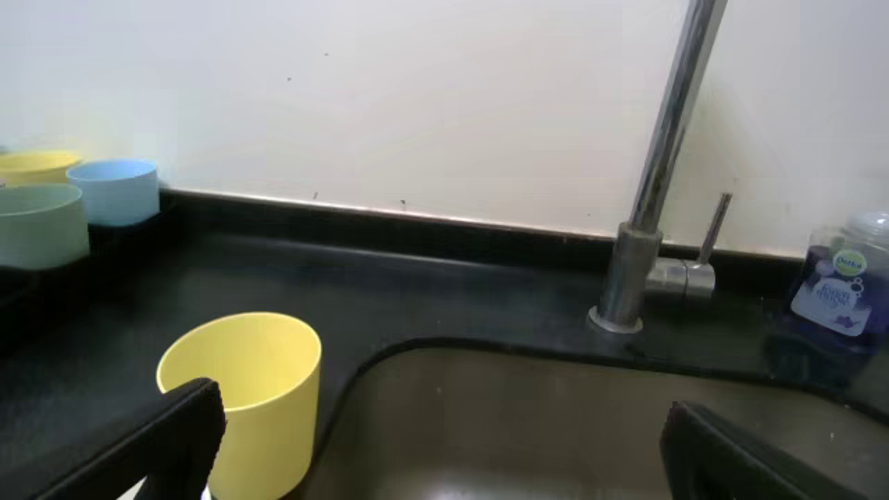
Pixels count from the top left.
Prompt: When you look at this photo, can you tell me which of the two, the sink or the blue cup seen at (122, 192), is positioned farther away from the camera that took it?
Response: blue cup

